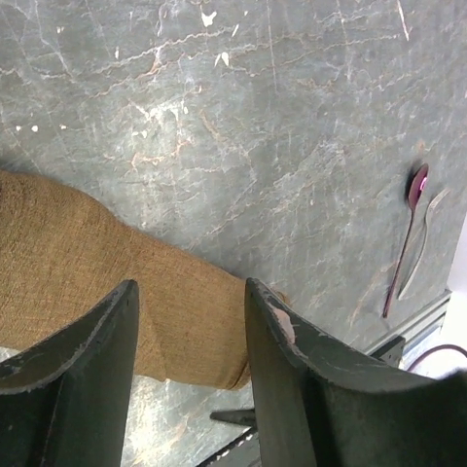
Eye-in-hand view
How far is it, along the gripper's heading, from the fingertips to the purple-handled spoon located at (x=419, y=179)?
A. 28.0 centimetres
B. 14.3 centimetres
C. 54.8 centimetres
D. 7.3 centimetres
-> A
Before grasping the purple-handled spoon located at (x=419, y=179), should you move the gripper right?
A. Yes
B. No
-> A
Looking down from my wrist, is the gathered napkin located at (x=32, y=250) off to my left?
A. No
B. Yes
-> B
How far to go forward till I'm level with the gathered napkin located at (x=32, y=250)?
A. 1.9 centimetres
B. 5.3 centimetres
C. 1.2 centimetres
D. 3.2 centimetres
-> D
